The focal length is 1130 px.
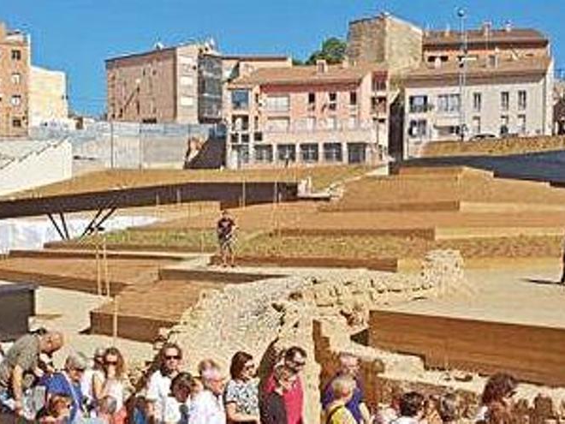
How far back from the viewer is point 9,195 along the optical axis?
62985 mm

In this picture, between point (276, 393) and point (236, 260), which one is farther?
point (236, 260)

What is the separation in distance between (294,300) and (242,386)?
30.9ft

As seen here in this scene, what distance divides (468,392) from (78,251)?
2497cm

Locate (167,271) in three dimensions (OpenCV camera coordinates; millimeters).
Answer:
(-2618, 1363, 25586)

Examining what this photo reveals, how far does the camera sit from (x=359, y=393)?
8.54 m

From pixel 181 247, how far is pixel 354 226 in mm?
5497

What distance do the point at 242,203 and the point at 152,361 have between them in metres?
27.4

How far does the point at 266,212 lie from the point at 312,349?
21887 millimetres

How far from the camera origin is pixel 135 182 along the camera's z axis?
6610 centimetres

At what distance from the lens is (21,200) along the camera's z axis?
155ft

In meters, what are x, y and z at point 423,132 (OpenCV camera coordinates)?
(9.34, -5.28, 74.65)

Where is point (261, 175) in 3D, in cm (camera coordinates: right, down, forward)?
(-119, -208, 6359)

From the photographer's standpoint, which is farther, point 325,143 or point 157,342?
point 325,143

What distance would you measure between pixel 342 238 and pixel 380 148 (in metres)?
45.2

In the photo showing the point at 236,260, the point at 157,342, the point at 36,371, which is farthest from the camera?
the point at 236,260

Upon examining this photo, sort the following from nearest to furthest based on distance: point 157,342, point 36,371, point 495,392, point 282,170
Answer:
1. point 495,392
2. point 36,371
3. point 157,342
4. point 282,170

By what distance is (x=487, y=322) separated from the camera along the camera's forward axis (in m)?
14.0

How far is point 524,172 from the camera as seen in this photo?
132ft

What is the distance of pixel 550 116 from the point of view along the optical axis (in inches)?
2955

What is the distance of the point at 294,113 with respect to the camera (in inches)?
2968

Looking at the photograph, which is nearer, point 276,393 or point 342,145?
point 276,393

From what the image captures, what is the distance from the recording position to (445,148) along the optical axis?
64.0 metres
